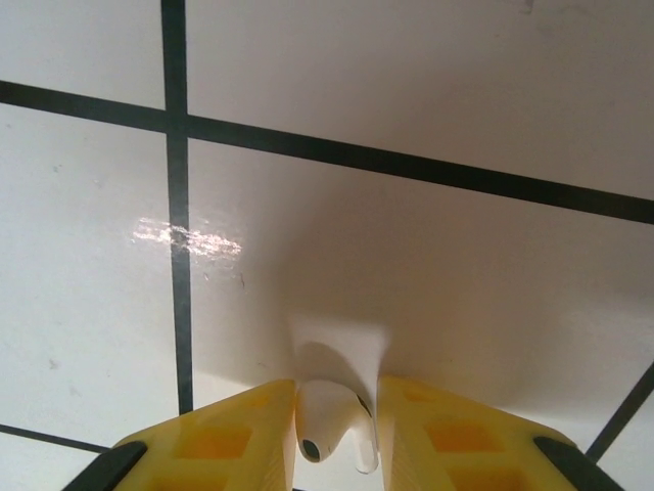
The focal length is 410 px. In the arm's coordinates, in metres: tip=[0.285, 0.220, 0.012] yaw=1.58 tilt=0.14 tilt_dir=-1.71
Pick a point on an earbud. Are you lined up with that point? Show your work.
Earbud: at (330, 409)
Where the gripper would land: (335, 398)
Gap right in the image: about 0.000 m
Gap up in the image: about 0.003 m
Image right, in the arm's axes = (cos(yaw), sin(yaw)) = (cos(1.58), sin(1.58)) = (-0.009, 1.000)
Image up, in the arm's axes = (-sin(yaw), cos(yaw)) = (-1.000, -0.009)
Move = gap right * image right + gap up * image up = 0.000 * (-0.009, 1.000) + 0.003 * (-1.000, -0.009) = (-0.003, 0.000) m
New position = tip + move = (0.285, 0.220) + (-0.003, 0.000) = (0.282, 0.220) m
Length of the move = sqrt((-0.003)^2 + 0.000^2) = 0.003 m
Lined up (within 0.02 m)? 0.003 < 0.02, so yes
